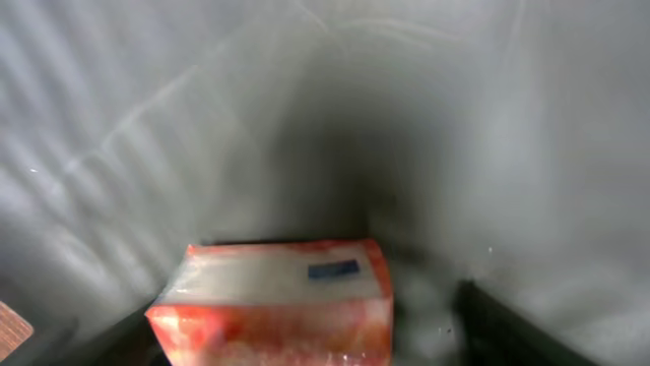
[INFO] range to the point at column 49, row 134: 8.7 centimeters.
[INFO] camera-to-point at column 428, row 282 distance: 9.3 centimeters.
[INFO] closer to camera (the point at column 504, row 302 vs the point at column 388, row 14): The point at column 388, row 14.
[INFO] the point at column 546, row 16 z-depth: 6.9 centimeters.
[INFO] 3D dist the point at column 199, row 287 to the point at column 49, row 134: 6.0 centimeters.
